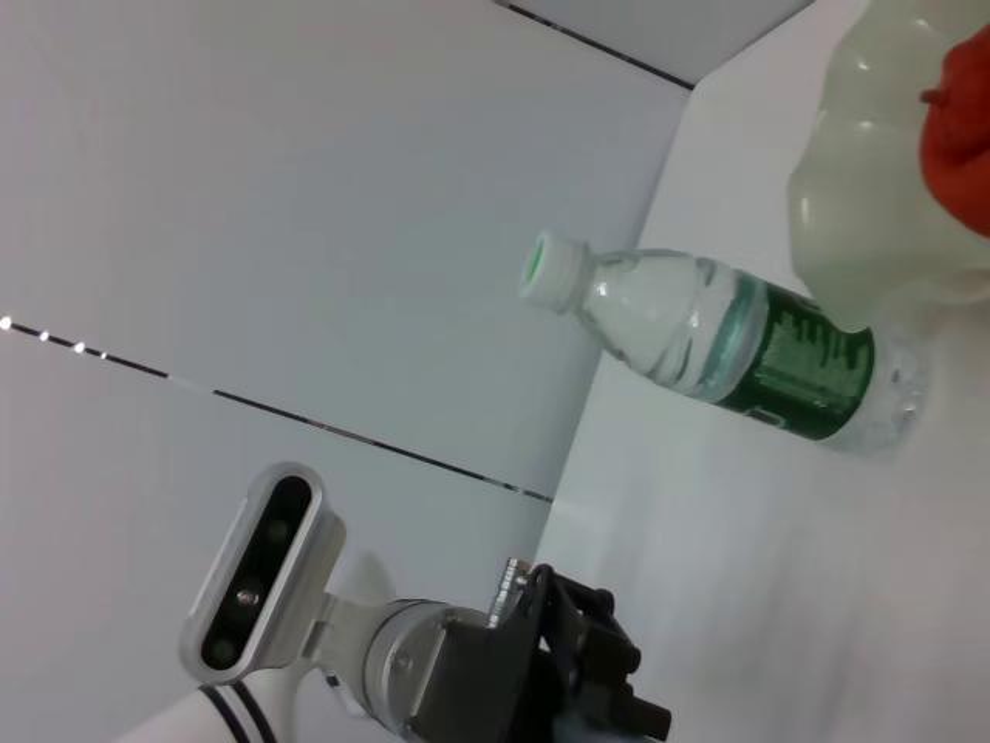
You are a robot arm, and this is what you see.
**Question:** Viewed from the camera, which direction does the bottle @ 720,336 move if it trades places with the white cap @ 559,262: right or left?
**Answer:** left

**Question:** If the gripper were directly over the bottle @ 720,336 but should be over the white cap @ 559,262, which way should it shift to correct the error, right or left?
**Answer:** left

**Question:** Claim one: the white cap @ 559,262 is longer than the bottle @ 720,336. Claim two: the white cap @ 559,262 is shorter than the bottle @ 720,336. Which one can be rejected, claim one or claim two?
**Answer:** claim one

